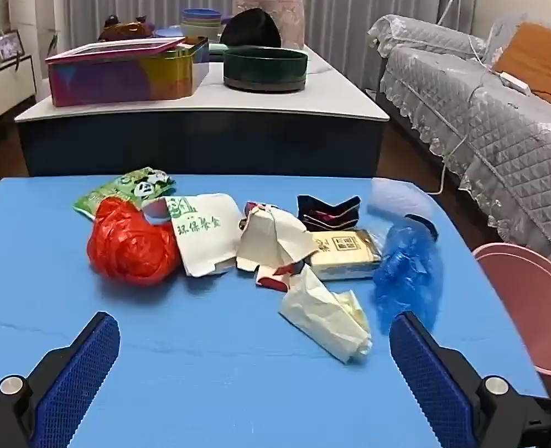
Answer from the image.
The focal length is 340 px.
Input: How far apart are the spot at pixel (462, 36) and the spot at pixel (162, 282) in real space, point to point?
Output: 214 centimeters
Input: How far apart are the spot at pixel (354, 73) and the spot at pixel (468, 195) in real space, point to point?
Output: 137 centimeters
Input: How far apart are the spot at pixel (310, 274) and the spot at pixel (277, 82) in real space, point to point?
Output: 35 centimeters
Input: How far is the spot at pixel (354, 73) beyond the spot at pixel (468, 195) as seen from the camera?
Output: 97 centimeters
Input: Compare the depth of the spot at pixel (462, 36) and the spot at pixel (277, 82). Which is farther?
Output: the spot at pixel (462, 36)
